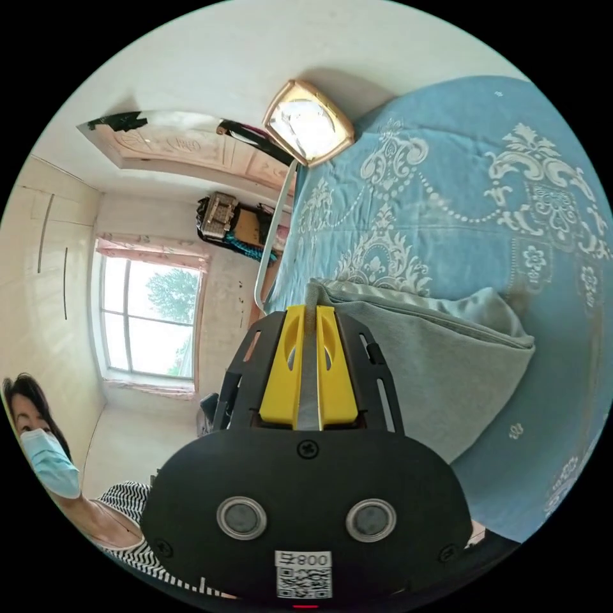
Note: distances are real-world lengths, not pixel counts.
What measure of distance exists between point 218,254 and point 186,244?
610mm

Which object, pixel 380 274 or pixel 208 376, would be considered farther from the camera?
pixel 208 376

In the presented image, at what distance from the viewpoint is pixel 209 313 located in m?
3.084

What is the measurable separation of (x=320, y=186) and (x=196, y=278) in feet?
9.818

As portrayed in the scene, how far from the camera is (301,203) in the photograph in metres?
0.913

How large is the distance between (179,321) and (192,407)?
6.365 ft

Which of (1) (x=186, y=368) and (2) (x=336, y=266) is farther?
(1) (x=186, y=368)

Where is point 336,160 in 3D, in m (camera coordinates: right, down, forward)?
(0.122, -0.706, 0.663)

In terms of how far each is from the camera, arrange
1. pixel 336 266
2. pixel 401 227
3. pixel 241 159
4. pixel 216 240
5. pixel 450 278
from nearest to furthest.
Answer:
pixel 450 278 < pixel 401 227 < pixel 336 266 < pixel 241 159 < pixel 216 240

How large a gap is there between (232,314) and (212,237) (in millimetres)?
1596

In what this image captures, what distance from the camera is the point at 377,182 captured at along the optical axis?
45.7 centimetres

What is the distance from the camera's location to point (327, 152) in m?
0.686

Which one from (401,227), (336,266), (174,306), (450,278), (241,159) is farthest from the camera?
(174,306)

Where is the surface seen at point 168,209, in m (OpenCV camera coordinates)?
(-2.360, -1.703, 2.163)

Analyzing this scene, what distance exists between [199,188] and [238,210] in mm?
632

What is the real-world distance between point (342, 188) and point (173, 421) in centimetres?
488.4

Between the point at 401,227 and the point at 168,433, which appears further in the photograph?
the point at 168,433

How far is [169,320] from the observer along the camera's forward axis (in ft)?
9.505

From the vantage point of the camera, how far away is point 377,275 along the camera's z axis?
1.441 ft

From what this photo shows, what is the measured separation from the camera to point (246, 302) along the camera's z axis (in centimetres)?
339.6

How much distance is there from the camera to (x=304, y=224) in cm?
84.7

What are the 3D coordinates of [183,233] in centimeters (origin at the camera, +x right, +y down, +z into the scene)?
(-212.7, -131.7, 242.1)

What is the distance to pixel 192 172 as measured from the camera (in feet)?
4.490
